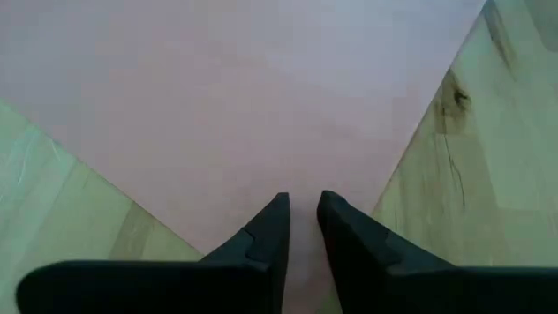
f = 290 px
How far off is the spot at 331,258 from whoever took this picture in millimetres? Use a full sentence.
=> The picture puts the spot at 331,258 at a depth of 89mm.
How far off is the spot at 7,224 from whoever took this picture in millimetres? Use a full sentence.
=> The picture puts the spot at 7,224 at a depth of 102mm.
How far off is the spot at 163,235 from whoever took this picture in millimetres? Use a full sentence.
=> The picture puts the spot at 163,235 at a depth of 96mm.
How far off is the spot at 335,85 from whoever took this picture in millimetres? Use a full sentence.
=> The picture puts the spot at 335,85 at a depth of 119mm.
